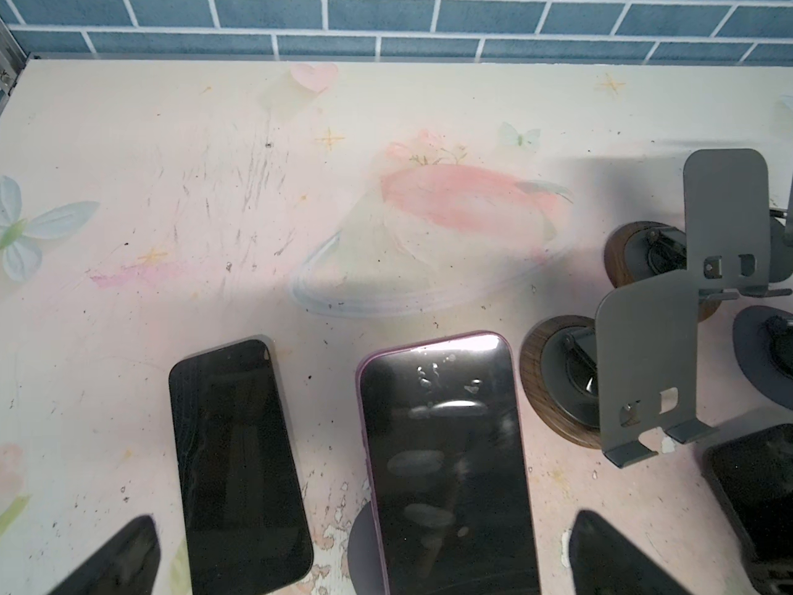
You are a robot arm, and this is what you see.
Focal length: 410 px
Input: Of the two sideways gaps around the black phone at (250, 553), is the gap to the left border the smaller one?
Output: Yes
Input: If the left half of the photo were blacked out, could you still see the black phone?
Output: No
